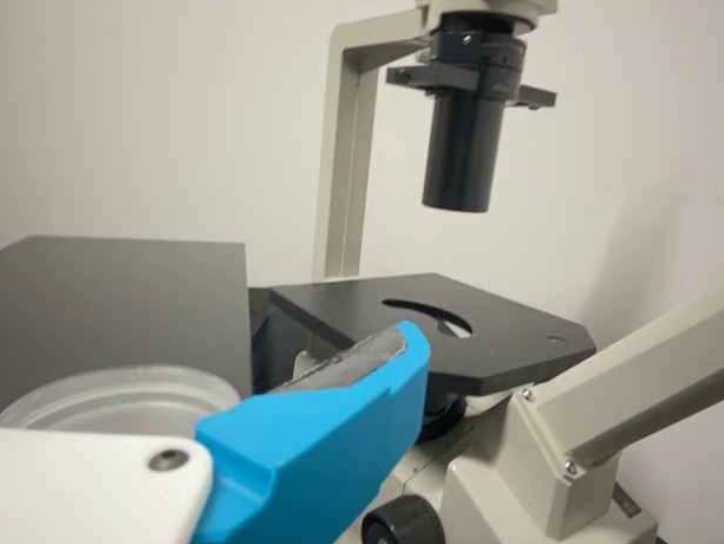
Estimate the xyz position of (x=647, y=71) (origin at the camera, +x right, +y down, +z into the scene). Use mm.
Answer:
(259, -182, 474)

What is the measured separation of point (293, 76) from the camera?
0.904 meters

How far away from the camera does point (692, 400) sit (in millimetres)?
226

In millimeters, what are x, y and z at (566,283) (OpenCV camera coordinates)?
(221, 12, 563)

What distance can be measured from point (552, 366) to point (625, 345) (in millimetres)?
65

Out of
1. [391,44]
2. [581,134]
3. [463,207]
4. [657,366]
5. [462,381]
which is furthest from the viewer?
[581,134]

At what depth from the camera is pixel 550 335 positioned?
0.351 metres

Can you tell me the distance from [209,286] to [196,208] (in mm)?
518

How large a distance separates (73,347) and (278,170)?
2.190ft

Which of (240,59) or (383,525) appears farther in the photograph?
(240,59)

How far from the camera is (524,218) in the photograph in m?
0.613

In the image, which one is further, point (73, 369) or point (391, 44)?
point (391, 44)

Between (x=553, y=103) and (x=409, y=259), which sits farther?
(x=409, y=259)

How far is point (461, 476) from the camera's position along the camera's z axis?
290 millimetres

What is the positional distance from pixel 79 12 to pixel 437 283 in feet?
2.551

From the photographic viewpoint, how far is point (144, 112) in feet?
2.918

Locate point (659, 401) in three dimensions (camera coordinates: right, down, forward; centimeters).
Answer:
(13.3, 5.8, 23.4)

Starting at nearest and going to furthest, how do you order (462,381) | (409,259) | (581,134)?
1. (462,381)
2. (581,134)
3. (409,259)

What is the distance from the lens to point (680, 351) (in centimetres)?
22.5

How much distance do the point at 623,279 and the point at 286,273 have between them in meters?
0.641

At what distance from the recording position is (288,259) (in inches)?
39.19

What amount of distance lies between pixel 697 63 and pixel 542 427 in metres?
0.358

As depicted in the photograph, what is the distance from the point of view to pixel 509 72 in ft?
1.024
